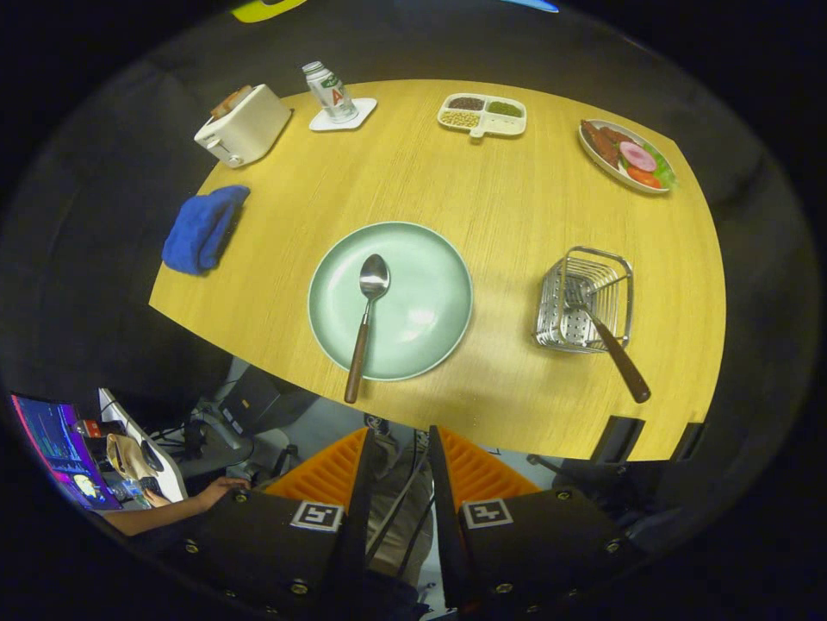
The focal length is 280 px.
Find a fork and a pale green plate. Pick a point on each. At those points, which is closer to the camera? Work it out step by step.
Fork: pixel (608, 340), depth ≈ 19.0 cm
Pale green plate: pixel (433, 293), depth ≈ 34.1 cm
Comparison: 19.0 < 34.1
Answer: fork
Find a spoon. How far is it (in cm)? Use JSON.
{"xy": [367, 320], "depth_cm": 33.7}
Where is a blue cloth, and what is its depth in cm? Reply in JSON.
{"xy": [203, 229], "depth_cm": 38.9}
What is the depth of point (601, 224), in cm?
29.7
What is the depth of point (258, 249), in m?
0.435
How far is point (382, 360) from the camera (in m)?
0.342
